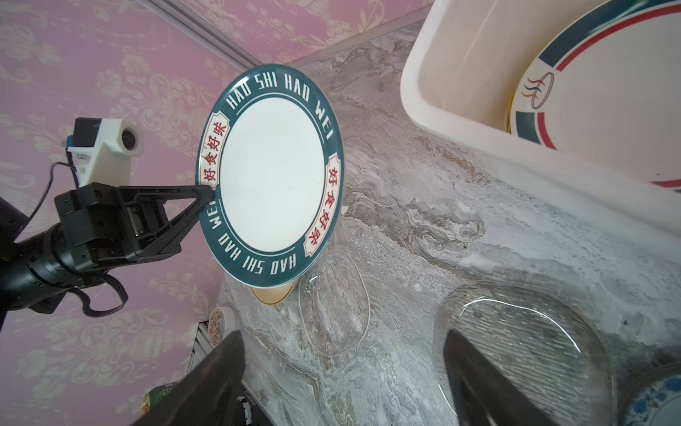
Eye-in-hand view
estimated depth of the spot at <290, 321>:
46.8 centimetres
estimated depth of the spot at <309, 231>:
18.9 centimetres
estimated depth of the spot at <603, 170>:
10.5 centimetres
